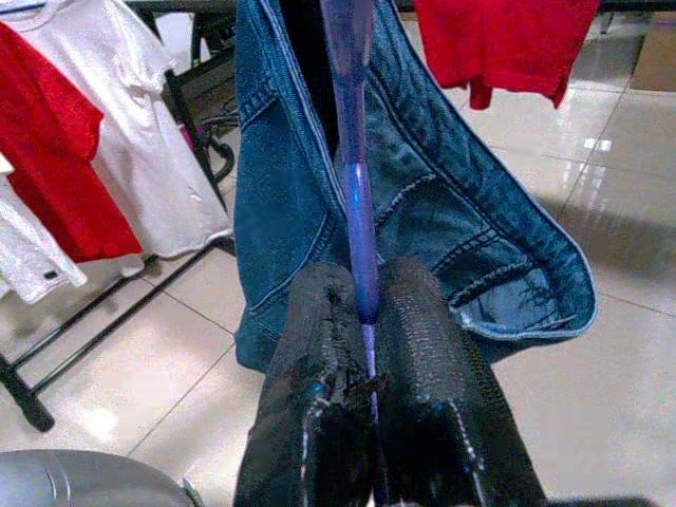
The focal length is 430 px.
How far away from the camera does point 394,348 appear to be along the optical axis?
67mm

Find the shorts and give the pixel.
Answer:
(444, 211)

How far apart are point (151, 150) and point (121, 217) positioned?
193 mm

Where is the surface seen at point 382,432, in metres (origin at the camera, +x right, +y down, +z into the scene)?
(0.007, 0.028, 0.064)

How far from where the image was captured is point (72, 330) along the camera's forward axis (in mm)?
1213

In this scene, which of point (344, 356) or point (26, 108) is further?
point (26, 108)

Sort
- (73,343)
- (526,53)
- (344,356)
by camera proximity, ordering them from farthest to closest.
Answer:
1. (73,343)
2. (526,53)
3. (344,356)

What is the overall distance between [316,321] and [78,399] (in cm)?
121.2

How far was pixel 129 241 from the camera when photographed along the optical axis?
3.741 feet

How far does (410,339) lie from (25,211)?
1.11 metres

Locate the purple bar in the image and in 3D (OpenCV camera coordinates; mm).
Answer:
[355,190], at (3, -12, 86)

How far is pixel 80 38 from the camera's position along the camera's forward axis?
948 mm

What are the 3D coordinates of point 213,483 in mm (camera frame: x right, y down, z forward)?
(-252, 469, 847)

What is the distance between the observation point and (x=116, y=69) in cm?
99.6

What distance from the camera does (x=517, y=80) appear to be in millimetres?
584

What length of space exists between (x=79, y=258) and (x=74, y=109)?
39.0 centimetres

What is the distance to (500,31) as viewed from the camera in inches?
22.26

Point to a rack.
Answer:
(192,128)

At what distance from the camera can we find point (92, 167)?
1.01 m

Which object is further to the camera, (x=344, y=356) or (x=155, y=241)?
(x=155, y=241)
